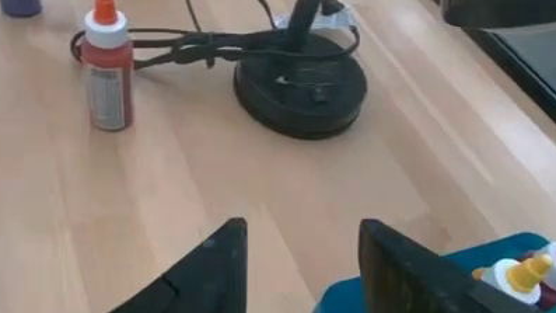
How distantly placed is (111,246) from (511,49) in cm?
52.5

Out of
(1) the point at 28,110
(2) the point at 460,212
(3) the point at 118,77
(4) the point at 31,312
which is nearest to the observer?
(4) the point at 31,312

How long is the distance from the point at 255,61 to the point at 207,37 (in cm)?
4.7

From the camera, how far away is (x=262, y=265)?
1.060 ft

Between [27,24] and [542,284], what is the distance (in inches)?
18.15

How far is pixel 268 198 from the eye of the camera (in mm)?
361

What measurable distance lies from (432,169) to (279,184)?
0.15m

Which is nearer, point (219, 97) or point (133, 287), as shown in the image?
point (133, 287)

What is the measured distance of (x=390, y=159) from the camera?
0.42 m

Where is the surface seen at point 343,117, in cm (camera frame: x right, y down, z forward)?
(5.9, -3.5, 41.1)

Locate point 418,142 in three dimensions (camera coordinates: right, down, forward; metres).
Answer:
(0.136, -0.014, 0.447)

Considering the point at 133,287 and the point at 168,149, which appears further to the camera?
the point at 168,149

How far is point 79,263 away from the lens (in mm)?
292

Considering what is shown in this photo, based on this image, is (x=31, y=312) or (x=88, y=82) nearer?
(x=31, y=312)

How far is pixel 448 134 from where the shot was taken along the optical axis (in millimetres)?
466

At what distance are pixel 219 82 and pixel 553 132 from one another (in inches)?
14.74

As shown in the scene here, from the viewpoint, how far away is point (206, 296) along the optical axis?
0.217 ft

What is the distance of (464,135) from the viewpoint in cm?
47.0

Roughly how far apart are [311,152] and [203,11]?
0.689ft

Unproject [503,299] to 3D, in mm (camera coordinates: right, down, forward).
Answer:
(33, 21, 66)

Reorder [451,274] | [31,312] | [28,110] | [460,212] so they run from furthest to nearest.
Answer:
[460,212], [28,110], [31,312], [451,274]

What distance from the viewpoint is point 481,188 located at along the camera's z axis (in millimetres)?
427

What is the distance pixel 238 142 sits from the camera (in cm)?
39.1
